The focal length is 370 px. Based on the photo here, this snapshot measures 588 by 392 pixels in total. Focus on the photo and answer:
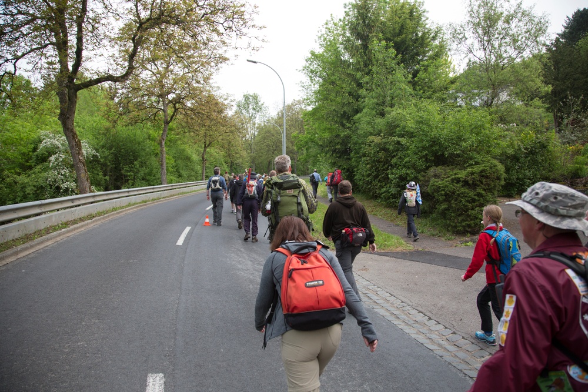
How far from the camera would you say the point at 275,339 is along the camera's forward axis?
4348mm

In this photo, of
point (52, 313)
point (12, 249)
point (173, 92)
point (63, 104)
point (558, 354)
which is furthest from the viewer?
point (173, 92)

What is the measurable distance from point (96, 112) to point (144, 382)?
109 ft

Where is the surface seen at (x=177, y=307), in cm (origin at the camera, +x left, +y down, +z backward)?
(160, 152, -501)

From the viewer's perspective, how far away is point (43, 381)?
10.4ft

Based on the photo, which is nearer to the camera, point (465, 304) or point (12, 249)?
point (465, 304)

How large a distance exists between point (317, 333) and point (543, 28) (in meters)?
29.2

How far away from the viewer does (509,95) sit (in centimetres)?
2319

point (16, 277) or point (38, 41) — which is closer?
point (16, 277)

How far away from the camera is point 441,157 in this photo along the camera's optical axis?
527 inches

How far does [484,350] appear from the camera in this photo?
13.7ft

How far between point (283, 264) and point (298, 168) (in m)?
75.3

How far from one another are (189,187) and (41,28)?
22736 mm

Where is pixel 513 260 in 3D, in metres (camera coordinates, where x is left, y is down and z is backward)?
(-2.33, 0.68, -3.89)

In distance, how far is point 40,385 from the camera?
3109 millimetres

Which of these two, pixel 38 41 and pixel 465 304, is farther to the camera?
pixel 38 41

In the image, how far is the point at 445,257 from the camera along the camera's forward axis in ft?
28.8

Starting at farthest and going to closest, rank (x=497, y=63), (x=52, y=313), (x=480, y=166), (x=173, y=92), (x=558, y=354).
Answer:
(x=173, y=92) → (x=497, y=63) → (x=480, y=166) → (x=52, y=313) → (x=558, y=354)

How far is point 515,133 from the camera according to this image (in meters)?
17.5

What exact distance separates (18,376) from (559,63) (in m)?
42.1

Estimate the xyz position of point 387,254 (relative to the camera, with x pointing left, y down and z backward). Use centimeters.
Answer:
(-235, 147, -918)

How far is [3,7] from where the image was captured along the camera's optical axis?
11.1 m

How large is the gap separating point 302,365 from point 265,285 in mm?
564
